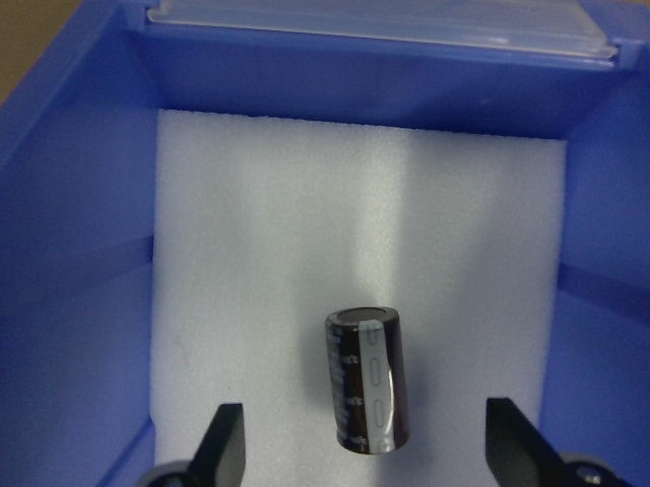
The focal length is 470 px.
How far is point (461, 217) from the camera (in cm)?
20.5
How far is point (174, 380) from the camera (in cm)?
21.0
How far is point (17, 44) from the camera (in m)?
0.218
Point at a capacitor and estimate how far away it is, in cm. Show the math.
Position in the image: (364, 337)
Edges: (331, 384), (403, 377)
Apparent span = √((403 − 331)² + (384 − 377)²) = 72 px
Real span ≈ 2.9 cm
Distance from the camera = focal length × real span / apparent span = 470 × 2.9 / 72 = 18.9 cm
